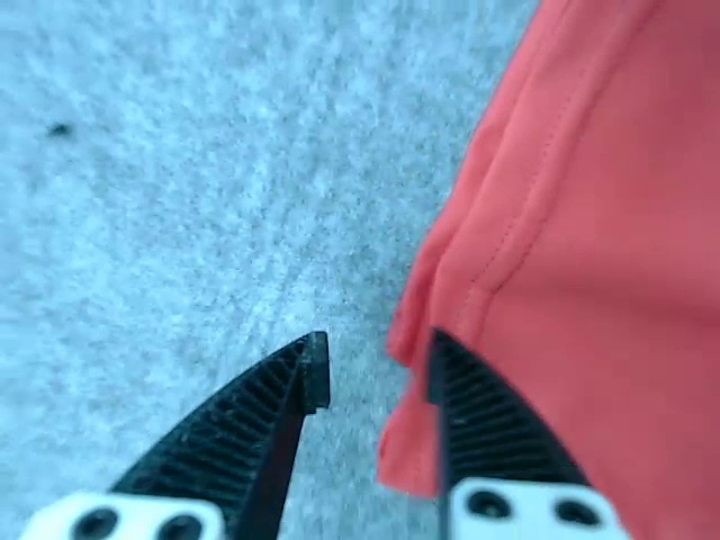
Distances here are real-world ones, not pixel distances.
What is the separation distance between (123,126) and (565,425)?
143 mm

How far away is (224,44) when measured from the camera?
130mm

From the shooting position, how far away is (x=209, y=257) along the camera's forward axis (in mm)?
144

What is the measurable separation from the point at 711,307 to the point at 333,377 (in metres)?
0.100

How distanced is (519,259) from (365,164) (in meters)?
0.047

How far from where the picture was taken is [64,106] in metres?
0.136

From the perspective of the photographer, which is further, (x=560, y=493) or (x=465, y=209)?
(x=465, y=209)

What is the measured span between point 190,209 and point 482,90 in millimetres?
83

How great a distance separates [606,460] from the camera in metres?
0.139

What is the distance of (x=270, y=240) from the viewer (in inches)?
5.60

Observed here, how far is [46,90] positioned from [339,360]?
107 mm

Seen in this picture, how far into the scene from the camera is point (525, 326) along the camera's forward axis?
13.6 cm

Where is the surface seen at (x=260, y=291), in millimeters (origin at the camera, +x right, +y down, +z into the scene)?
(-24, 8, 146)

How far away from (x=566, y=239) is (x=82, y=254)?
0.427 feet

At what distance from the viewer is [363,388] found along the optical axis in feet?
0.495

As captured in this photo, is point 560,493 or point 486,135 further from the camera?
point 486,135

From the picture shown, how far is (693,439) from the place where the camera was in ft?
0.447

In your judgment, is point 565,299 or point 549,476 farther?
point 565,299

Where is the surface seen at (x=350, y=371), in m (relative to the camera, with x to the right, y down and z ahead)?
(0.001, 0.032, 0.150)

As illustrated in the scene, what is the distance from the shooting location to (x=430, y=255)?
13.7 cm

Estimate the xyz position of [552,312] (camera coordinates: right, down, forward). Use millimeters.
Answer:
(54, 13, 134)
